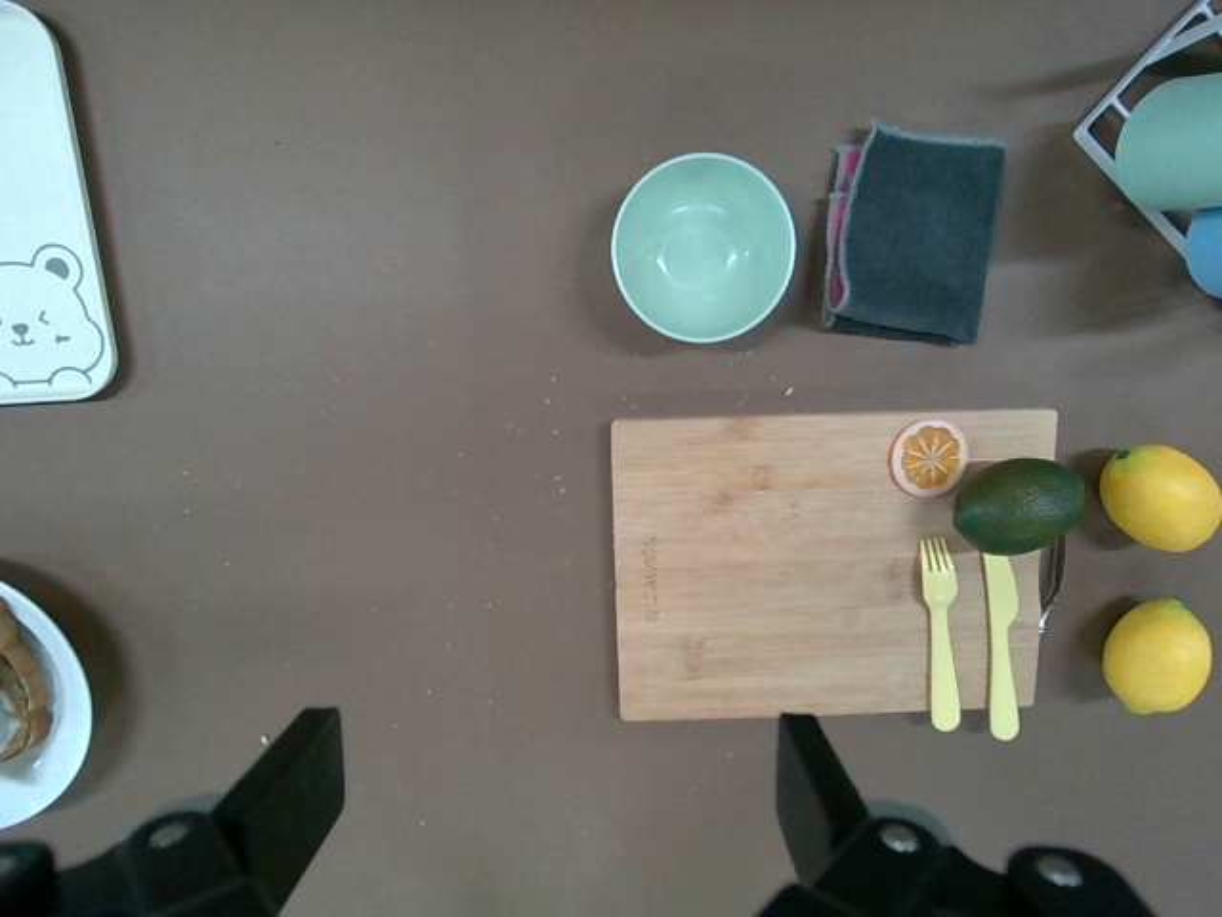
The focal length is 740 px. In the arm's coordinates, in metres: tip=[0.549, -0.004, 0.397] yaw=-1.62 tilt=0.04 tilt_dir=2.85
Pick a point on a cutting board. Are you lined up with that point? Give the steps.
Cutting board: at (770, 568)
Spot straight below the gripper: (600, 461)
Offset right in the image ≈ 0.127 m
Offset up in the image ≈ -0.082 m
Image right, in the arm's axes = (cos(yaw), sin(yaw)) = (cos(-1.62), sin(-1.62)) = (-0.049, -0.999)
Image up, in the arm's axes = (-sin(yaw), cos(yaw)) = (0.999, -0.049)
Move = offset right × image right + offset up × image up = 0.127 × (-0.049, -0.999) + (-0.082) × (0.999, -0.049) = (-0.088, -0.123) m
Target = tip + move = (0.549, -0.004) + (-0.088, -0.123) = (0.461, -0.127) m
Distance to move = √((-0.088)² + (-0.123)²) = 0.151 m
Lined up (within 0.02 m)? 0.151 ≥ 0.02, so no
